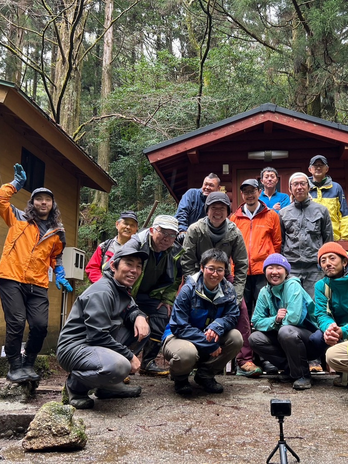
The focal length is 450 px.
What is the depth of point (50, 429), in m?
2.594
